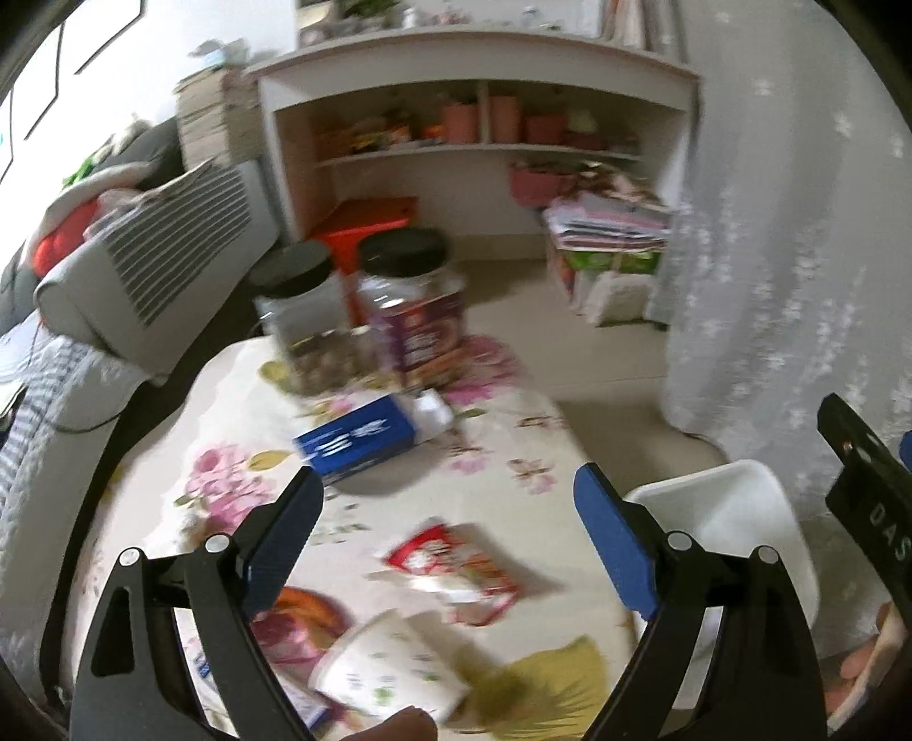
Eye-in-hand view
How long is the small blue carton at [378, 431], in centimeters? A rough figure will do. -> 10
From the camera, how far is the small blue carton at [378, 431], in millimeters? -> 305
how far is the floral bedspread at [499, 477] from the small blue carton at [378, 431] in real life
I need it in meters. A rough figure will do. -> 0.12
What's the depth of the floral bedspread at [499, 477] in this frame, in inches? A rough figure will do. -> 12
